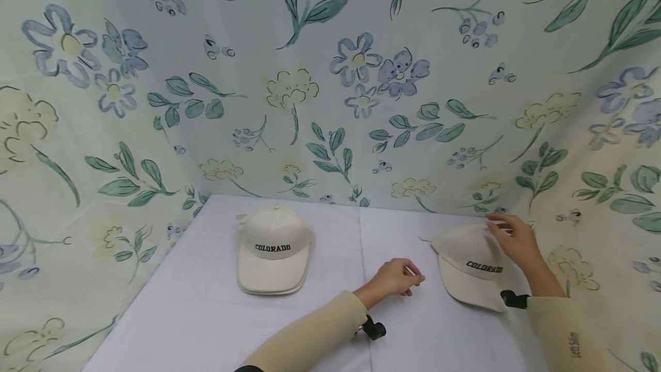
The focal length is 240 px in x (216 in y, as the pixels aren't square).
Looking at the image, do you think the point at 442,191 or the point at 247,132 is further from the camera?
the point at 442,191

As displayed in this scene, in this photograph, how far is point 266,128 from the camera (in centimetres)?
62.8

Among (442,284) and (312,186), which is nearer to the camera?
(442,284)

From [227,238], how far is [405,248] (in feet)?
1.662

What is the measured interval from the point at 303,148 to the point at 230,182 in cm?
28.8

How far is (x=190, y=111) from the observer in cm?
61.1

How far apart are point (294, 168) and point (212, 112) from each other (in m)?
0.265

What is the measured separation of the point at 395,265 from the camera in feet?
1.742

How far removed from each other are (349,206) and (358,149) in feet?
0.799

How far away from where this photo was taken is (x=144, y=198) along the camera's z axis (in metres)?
0.547

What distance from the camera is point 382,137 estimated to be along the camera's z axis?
2.083ft

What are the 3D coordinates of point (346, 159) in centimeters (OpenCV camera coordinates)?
(6.0, -8.3, 69.6)

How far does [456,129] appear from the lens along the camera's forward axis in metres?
0.603

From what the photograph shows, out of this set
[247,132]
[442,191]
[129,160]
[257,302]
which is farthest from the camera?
[442,191]

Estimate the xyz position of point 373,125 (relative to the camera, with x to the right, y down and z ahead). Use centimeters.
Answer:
(12.0, -16.9, 61.6)

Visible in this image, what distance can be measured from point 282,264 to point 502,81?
67.3 centimetres

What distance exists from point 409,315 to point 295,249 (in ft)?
1.043

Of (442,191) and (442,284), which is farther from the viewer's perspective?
(442,191)

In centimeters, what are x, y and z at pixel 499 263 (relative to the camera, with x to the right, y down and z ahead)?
(43.0, 21.4, 60.2)

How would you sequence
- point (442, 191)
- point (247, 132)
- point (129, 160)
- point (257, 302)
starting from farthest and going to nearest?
point (442, 191) → point (247, 132) → point (257, 302) → point (129, 160)

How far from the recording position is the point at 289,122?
0.607 m

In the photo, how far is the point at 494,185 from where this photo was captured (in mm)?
719

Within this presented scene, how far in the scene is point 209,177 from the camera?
0.766 meters
